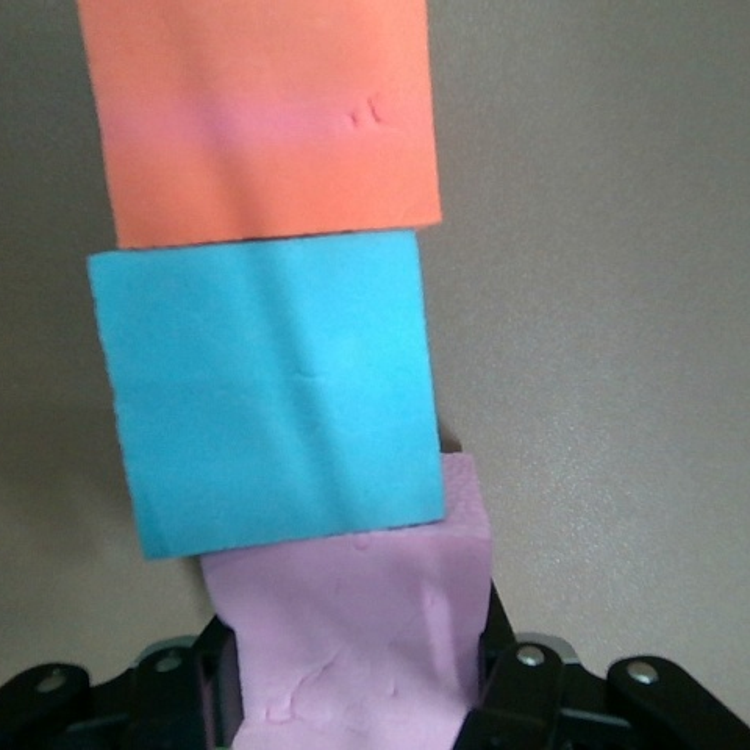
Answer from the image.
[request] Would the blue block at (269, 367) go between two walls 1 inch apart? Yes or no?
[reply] No
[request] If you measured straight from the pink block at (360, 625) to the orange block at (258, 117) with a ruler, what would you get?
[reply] 4 inches
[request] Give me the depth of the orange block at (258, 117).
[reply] 4 inches
